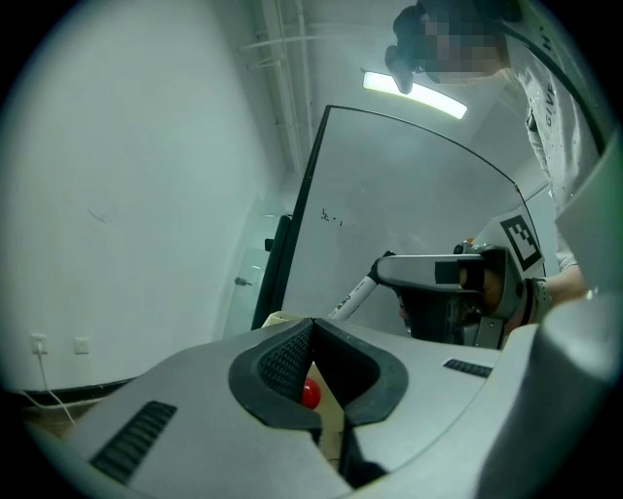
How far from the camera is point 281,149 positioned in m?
2.551

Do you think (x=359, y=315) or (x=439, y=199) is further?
(x=439, y=199)

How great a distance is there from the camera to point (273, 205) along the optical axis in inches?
101.81

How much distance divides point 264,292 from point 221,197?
5.270 ft

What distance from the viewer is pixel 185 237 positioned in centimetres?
105.2

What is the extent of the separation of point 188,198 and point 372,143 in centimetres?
139.7

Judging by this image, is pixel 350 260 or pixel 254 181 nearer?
pixel 350 260

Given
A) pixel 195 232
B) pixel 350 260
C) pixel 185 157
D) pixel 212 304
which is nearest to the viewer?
pixel 350 260

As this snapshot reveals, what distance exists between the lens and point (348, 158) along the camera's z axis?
34.9 centimetres

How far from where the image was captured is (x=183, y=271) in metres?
1.062

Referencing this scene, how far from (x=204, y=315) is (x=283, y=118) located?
125.34 inches

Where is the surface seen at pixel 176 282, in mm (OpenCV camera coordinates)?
(-1162, 297, 995)

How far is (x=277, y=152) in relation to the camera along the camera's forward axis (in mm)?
2432

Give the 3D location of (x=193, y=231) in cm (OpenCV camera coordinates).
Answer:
(-107.3, -15.0, 112.9)

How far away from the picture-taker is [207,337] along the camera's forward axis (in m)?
1.349

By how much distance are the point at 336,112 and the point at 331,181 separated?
1.316ft

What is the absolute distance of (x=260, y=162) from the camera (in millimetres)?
1985
